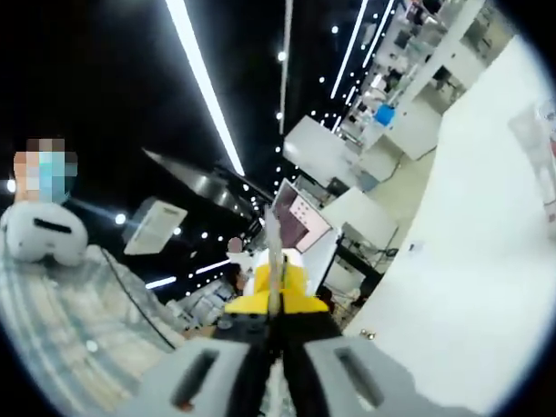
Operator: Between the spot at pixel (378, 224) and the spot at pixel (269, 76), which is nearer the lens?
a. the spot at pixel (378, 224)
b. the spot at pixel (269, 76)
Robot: a.
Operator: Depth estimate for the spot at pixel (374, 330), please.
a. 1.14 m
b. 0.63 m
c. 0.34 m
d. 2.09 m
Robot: c.
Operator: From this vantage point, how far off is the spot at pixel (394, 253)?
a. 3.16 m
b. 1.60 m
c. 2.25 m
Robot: b.
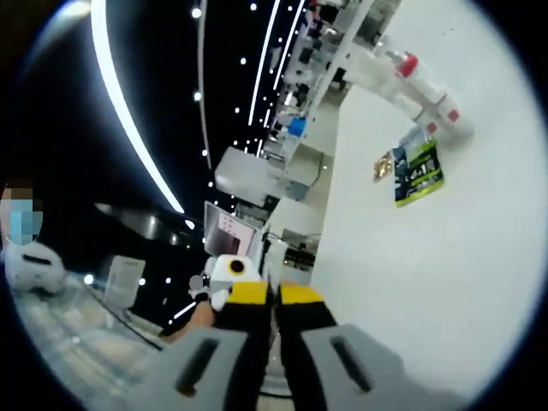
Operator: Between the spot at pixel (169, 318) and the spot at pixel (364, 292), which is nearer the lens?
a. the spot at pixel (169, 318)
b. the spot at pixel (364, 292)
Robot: b.
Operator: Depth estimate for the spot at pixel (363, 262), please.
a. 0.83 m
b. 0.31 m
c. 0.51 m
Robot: b.
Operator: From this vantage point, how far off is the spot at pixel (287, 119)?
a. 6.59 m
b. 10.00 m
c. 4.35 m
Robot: c.
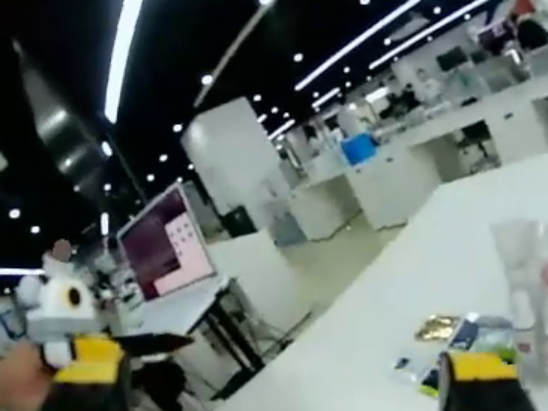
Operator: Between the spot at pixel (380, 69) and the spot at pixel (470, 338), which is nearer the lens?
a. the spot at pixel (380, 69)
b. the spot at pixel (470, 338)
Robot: b.
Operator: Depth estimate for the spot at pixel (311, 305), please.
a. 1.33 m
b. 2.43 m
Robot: b.
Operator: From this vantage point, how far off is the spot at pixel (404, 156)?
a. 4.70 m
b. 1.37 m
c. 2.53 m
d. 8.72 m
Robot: c.
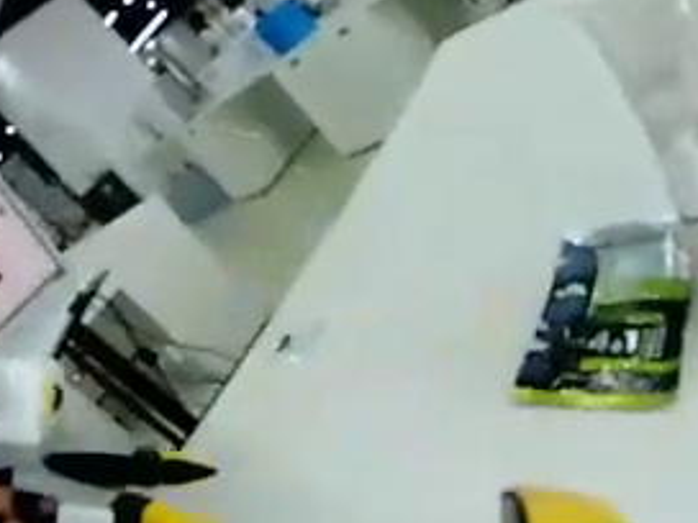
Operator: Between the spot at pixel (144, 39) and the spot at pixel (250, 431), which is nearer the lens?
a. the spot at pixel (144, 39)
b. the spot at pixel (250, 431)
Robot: b.
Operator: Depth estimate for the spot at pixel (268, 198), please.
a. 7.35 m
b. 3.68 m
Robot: b.
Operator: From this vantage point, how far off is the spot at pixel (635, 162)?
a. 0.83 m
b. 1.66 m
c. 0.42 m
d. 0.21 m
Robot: c.
